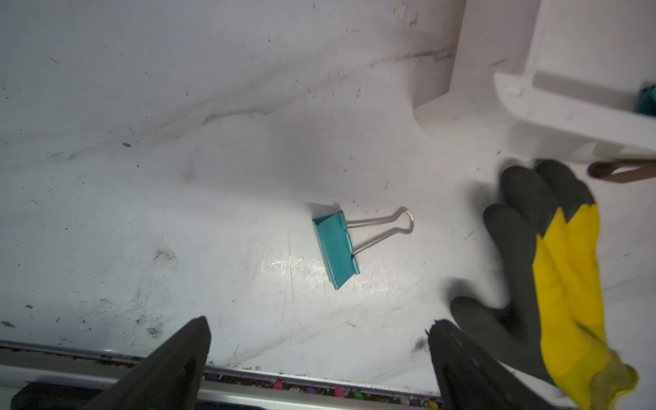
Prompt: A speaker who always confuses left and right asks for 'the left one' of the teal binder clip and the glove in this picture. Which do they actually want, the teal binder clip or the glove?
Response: the glove

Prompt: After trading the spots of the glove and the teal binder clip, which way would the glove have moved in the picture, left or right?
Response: left

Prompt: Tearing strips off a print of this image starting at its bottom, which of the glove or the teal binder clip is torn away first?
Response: the glove

